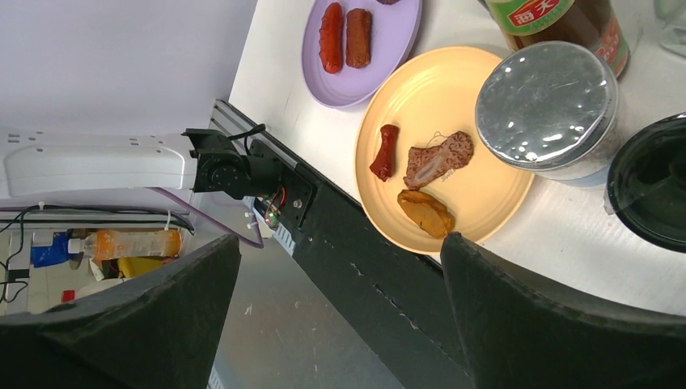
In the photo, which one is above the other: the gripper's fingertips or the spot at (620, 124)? The spot at (620, 124).
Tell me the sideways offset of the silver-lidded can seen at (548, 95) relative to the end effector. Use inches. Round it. 4 right
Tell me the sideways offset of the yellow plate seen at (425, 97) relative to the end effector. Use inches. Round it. 3 right
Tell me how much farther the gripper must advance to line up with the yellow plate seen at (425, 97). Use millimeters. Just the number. 236
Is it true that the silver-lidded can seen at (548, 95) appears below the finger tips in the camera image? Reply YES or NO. NO.
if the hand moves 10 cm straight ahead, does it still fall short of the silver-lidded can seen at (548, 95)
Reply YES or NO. NO.
